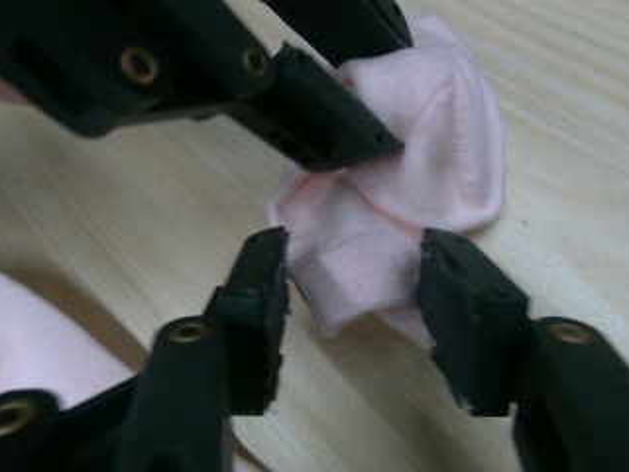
point (x=425, y=250) depth value: 8.5 cm.
depth at the ribbed cuff at (x=348, y=282): 8.4 cm.
point (x=358, y=176) camera distance: 10.0 cm.
depth reading for point (x=128, y=24): 6.3 cm.
camera proximity point (x=207, y=402) vs point (x=89, y=331): Point (x=207, y=402).
distance point (x=89, y=331) to the ribbed cuff at (x=348, y=282): 9.4 cm.
